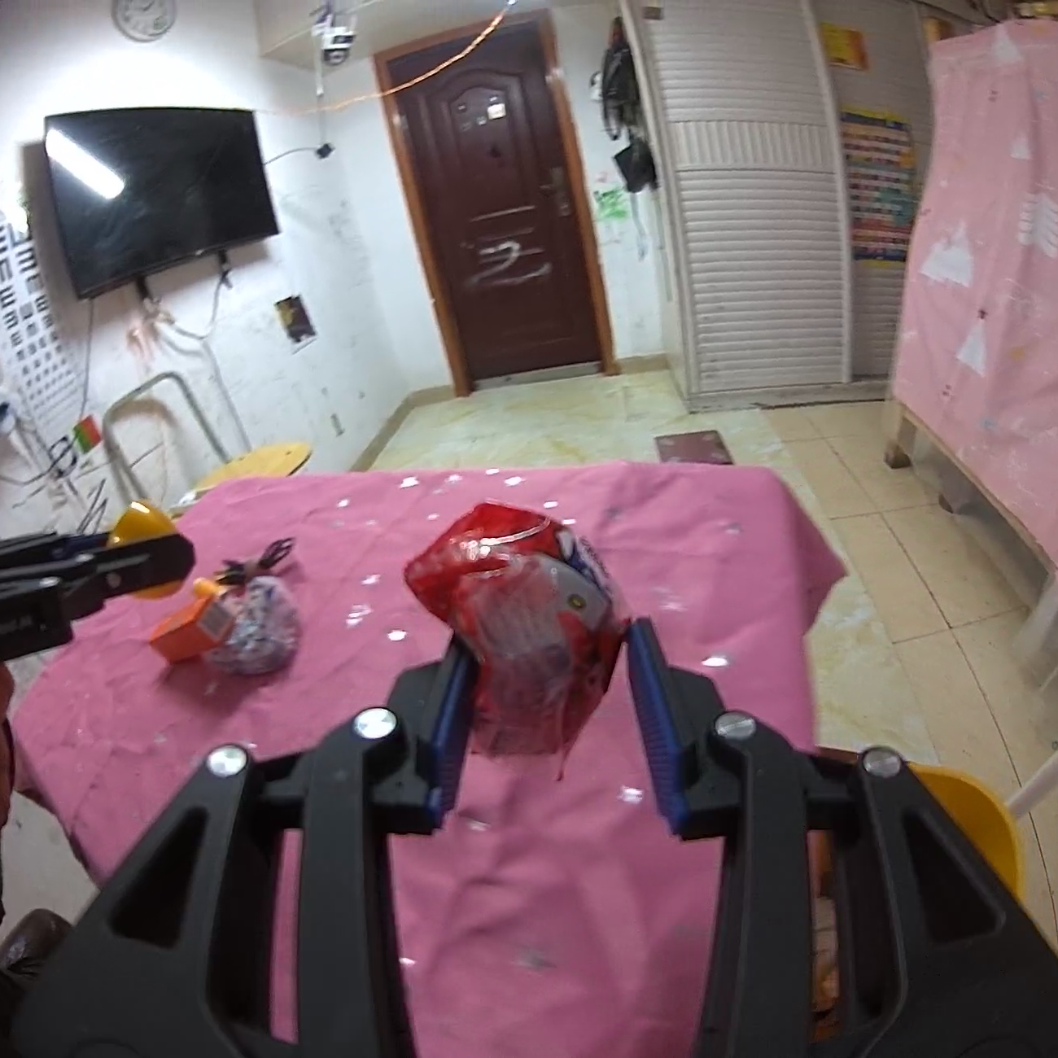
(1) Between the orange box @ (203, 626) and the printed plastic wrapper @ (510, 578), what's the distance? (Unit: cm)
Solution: 23.1 cm
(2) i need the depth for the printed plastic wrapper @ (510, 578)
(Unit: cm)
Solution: 10.6 cm
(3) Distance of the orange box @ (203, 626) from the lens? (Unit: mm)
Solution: 228 mm
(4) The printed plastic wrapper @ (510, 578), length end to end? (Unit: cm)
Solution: 6.1 cm
